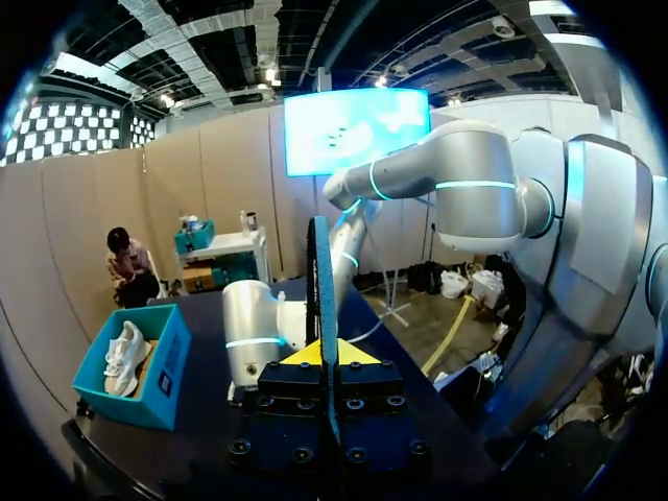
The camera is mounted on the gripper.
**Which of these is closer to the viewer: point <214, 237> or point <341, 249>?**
point <341, 249>

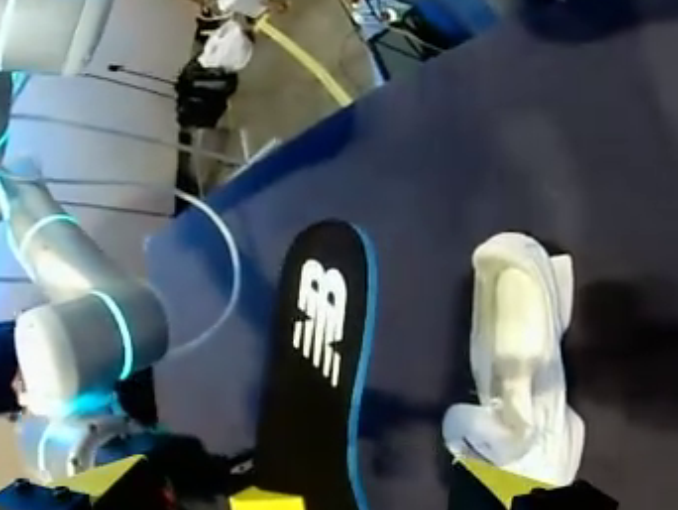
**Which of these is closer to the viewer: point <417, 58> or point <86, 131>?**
point <417, 58>

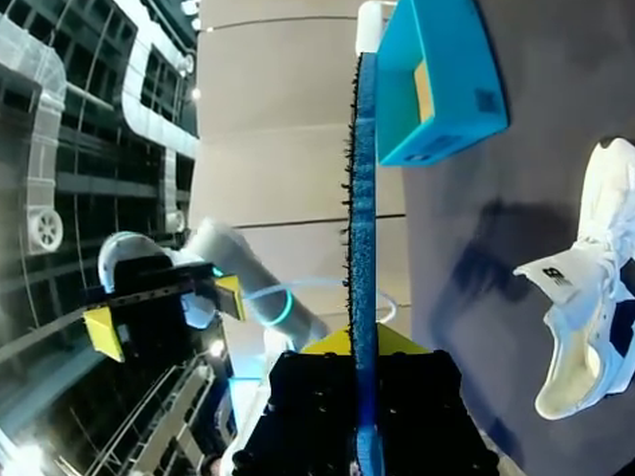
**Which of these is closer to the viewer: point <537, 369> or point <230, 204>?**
point <537, 369>

